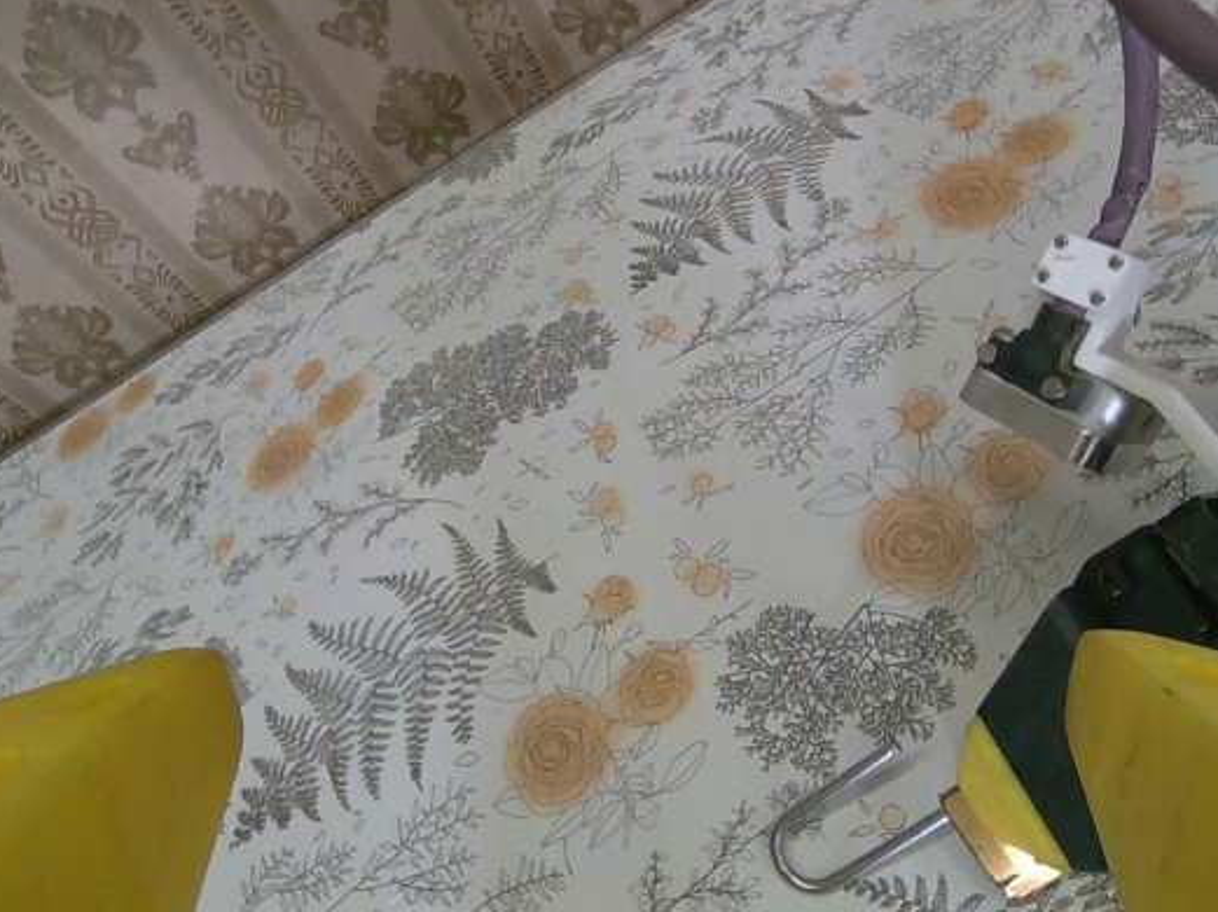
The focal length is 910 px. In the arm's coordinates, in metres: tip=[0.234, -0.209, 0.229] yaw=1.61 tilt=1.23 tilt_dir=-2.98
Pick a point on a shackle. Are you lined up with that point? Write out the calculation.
Shackle: pixel (786, 859)
Spot straight below the gripper: below the picture
Offset right in the picture ≈ -0.032 m
Offset up in the picture ≈ 0.037 m
Picture right, in the arm's axes = (cos(yaw), sin(yaw)) = (cos(1.61), sin(1.61)) = (-0.039, 0.999)
Picture up, in the arm's axes = (-sin(yaw), cos(yaw)) = (-0.999, -0.039)
Move = offset right × picture right + offset up × picture up = -0.032 × (-0.039, 0.999) + 0.037 × (-0.999, -0.039) = (-0.036, -0.033) m
Target = tip + move = (0.234, -0.209) + (-0.036, -0.033) = (0.198, -0.242) m
Distance to move = √((-0.036)² + (-0.033)²) = 0.049 m
Lined up (within 0.02 m)? 0.049 ≥ 0.02, so no
